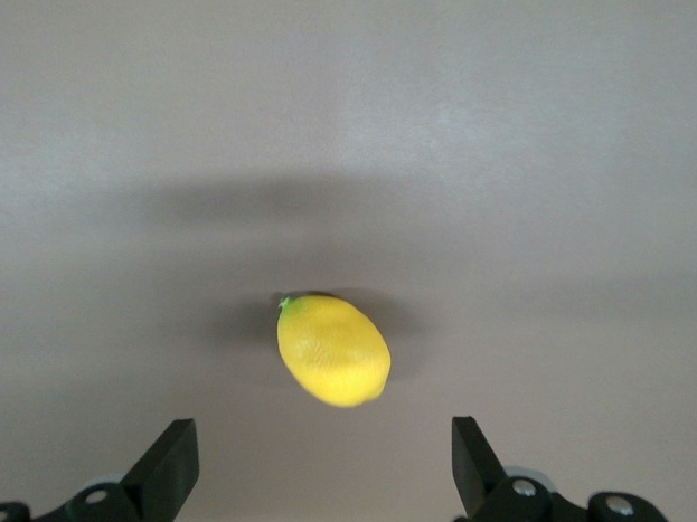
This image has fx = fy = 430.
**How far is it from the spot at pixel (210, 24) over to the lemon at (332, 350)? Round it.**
about 22 cm

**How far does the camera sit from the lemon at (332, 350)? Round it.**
about 27 cm

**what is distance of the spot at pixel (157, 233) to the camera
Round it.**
about 29 cm

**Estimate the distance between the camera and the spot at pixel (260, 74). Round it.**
about 27 cm

